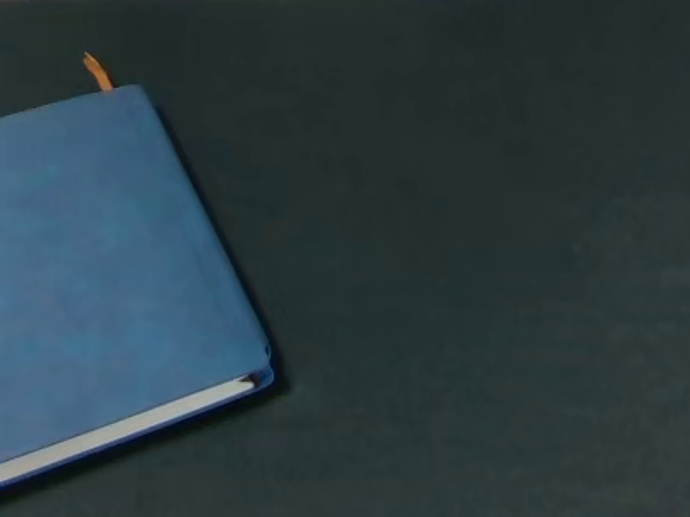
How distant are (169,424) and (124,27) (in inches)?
11.49

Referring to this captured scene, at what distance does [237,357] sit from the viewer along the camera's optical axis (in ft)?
1.422

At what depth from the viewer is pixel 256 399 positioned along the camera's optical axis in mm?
440

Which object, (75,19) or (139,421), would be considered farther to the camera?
(75,19)

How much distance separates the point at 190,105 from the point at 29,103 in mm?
88

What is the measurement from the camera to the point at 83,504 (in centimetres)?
40.7

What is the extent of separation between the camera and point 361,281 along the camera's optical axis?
1.592 feet

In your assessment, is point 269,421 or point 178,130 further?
point 178,130

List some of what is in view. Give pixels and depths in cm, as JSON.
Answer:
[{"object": "dark blue notebook", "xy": [39, 284], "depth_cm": 46.1}]

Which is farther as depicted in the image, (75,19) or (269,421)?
(75,19)

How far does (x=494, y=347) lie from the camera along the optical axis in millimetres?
460

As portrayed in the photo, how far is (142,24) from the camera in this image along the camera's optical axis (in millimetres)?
622

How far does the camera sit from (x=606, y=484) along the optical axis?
41.4 cm

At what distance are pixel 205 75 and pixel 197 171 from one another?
0.266 feet

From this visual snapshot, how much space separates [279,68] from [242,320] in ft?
0.660

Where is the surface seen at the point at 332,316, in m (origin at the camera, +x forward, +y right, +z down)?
(0.471, -0.006, 0.027)

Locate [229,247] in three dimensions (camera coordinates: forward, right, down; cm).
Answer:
(49.9, -5.6, -0.5)

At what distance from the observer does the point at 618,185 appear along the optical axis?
531mm
